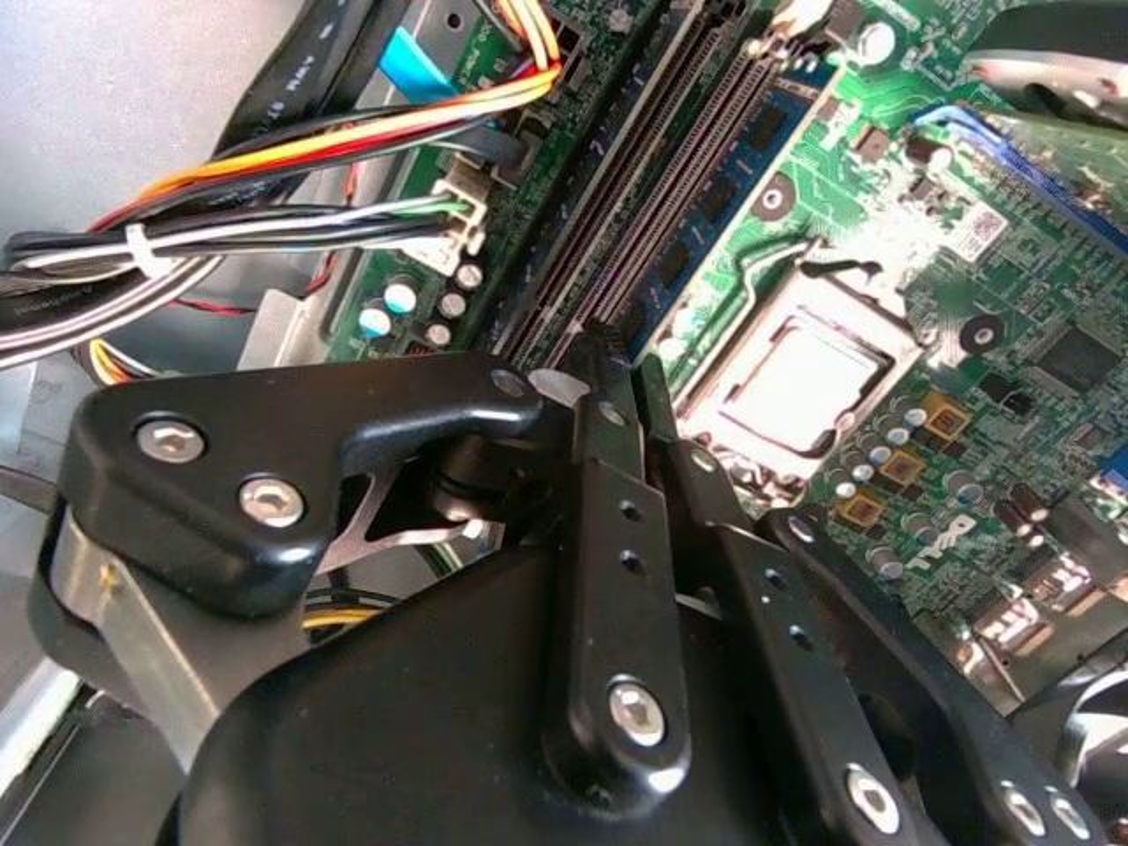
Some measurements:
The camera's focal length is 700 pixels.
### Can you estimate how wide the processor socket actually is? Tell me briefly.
Just about 2.2 inches.

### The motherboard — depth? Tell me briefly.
About 7.1 inches.

